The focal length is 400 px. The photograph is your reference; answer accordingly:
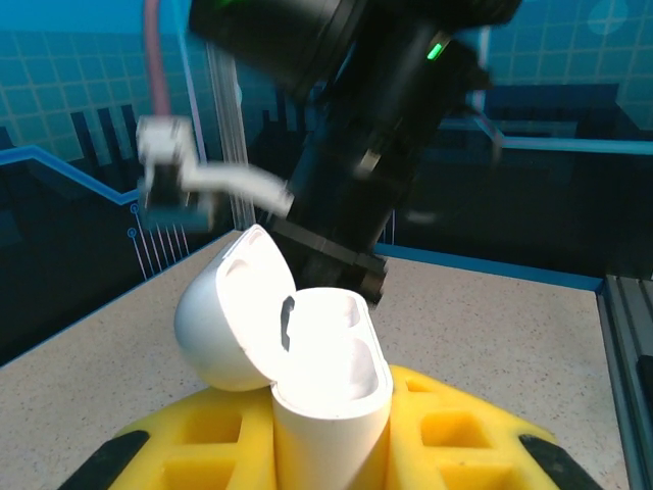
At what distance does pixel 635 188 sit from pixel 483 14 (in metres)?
0.578

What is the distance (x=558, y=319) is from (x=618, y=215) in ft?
0.667

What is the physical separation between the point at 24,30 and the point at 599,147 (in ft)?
2.672

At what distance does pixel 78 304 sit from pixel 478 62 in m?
0.676

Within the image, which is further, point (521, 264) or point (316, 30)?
point (521, 264)

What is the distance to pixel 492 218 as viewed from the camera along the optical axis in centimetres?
69.7

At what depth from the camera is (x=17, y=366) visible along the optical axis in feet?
1.708

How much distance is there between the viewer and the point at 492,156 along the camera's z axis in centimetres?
65.5

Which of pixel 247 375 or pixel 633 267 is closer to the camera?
pixel 247 375

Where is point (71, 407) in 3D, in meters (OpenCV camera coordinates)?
(-0.293, 0.188, 0.452)

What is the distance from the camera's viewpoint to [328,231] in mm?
188

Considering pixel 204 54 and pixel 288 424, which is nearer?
pixel 288 424

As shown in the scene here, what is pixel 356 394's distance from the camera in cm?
6.6

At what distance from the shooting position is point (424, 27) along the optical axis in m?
0.168

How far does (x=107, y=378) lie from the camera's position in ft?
1.619

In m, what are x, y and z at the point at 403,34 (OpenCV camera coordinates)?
(0.033, -0.090, 0.170)

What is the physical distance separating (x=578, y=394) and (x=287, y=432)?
47.9 centimetres

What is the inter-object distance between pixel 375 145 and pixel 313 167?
0.031 metres

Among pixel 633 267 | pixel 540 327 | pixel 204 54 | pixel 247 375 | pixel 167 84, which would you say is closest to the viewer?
pixel 247 375

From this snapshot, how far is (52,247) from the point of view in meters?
0.586

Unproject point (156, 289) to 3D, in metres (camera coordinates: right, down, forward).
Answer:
(-0.294, 0.078, 0.685)

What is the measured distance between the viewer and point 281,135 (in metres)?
0.826

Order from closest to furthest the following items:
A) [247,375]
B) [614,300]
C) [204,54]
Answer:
[247,375]
[614,300]
[204,54]
